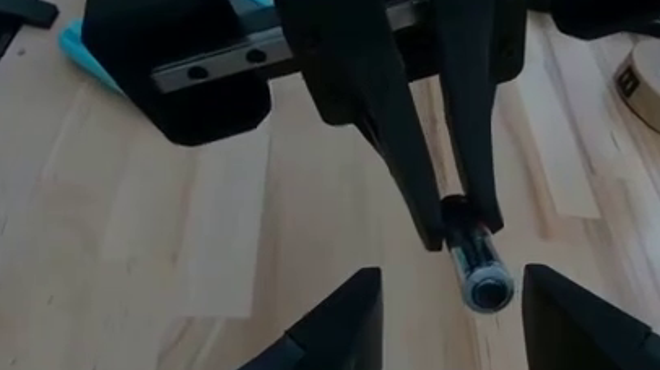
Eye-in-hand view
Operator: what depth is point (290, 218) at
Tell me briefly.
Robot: 36.0 centimeters.
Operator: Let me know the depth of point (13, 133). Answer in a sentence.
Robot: I'd say 36.7 centimeters.
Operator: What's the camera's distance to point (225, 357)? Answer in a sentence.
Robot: It's about 29.5 centimeters away.
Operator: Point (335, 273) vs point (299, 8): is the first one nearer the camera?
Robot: no
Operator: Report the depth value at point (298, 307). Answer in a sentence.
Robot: The depth is 32.1 centimeters.
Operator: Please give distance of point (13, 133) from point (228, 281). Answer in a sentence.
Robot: They're about 17.5 centimeters apart.
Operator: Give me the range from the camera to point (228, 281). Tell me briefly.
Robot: About 32.4 centimeters.
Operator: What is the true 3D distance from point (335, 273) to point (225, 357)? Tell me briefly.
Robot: Straight line: 8.4 centimeters.
